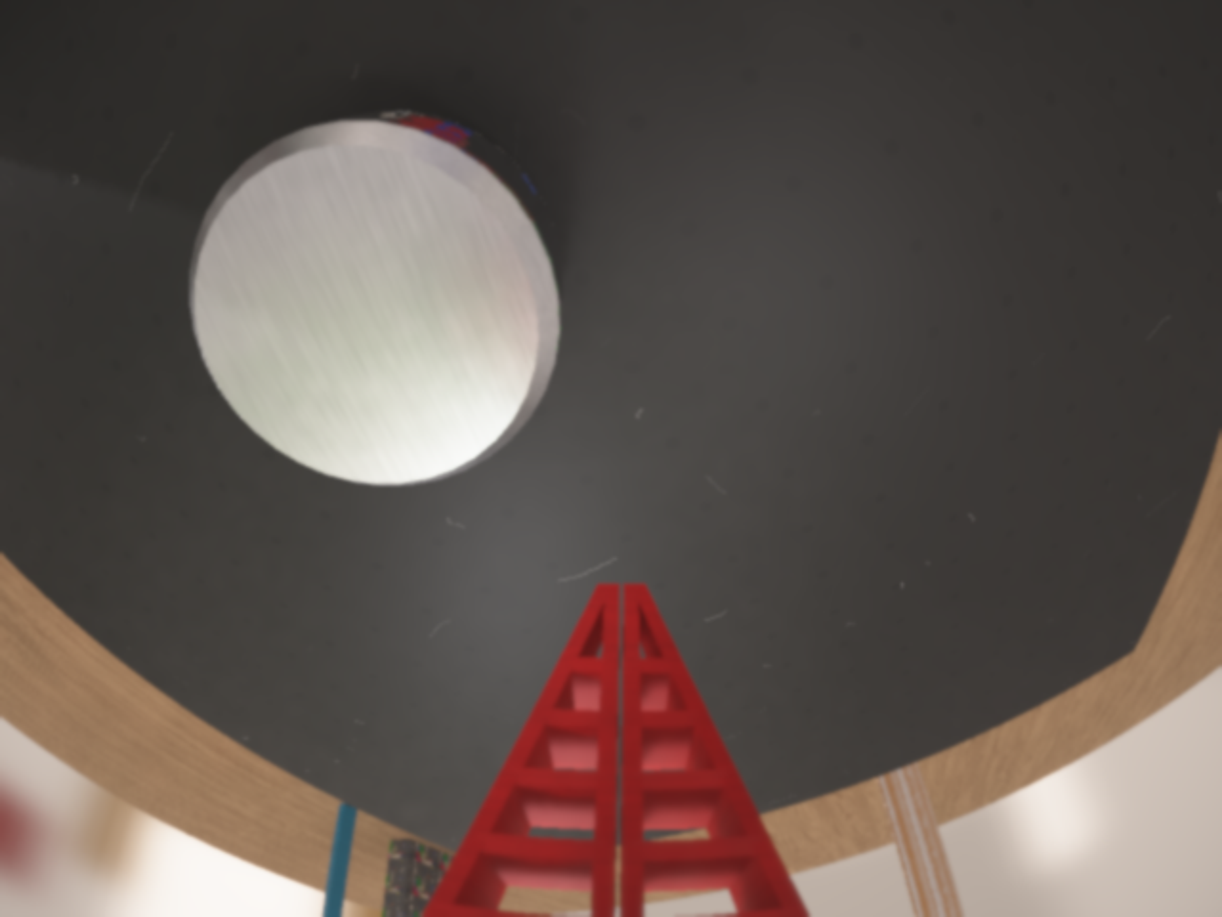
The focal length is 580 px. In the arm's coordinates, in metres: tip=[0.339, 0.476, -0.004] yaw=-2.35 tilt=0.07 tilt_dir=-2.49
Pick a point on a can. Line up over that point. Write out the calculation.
Can: at (380, 297)
Spot straight below the gripper: (605, 401)
Offset right in the picture ≈ -0.044 m
Offset up in the picture ≈ 0.048 m
Picture right, in the arm's axes = (cos(yaw), sin(yaw)) = (cos(-2.35), sin(-2.35)) = (-0.703, -0.711)
Picture up, in the arm's axes = (-sin(yaw), cos(yaw)) = (0.711, -0.703)
Move = offset right * picture right + offset up * picture up = -0.044 * (-0.703, -0.711) + 0.048 * (0.711, -0.703) = (0.065, -0.002) m
Target = tip + move = (0.339, 0.476) + (0.065, -0.002) = (0.404, 0.474) m
Distance to move = sqrt(0.065^2 + (-0.002)^2) = 0.065 m
Lined up before moving (within 0.02 m)? 0.065 >= 0.02, so no
